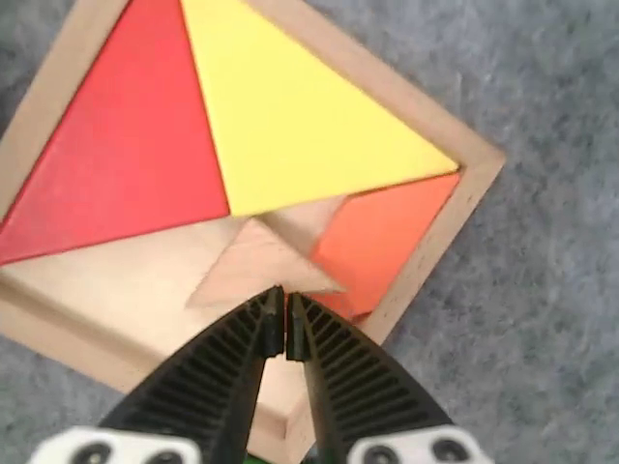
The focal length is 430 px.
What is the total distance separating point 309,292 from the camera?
5.32 inches

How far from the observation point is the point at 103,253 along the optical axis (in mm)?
130

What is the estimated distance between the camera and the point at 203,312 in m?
0.137

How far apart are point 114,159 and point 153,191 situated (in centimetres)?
1.3

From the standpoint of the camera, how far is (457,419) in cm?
15.9

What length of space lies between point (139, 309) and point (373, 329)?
7.3 cm

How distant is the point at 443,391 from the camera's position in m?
0.156

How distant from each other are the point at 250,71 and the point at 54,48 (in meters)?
0.051

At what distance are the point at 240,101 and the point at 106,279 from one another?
0.066 meters

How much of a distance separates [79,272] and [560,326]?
16.1cm

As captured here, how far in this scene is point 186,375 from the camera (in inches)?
3.55

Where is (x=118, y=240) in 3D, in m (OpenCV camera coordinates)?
(-0.057, 0.002, 0.124)

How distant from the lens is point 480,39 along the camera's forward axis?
0.440 feet

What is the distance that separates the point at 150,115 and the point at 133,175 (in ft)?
0.056

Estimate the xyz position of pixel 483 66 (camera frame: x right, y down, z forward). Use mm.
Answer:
(51, -51, 136)

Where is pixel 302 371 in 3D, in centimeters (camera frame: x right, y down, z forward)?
(-0.6, 4.6, 14.3)

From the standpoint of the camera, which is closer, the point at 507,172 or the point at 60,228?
the point at 60,228

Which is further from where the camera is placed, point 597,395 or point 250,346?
point 597,395

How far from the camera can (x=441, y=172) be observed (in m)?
0.133

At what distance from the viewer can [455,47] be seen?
0.438 feet

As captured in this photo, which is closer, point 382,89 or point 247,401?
point 247,401

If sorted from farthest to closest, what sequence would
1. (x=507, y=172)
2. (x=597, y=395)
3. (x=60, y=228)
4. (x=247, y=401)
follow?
(x=597, y=395) > (x=507, y=172) > (x=60, y=228) > (x=247, y=401)

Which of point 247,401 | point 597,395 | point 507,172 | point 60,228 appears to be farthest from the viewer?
point 597,395
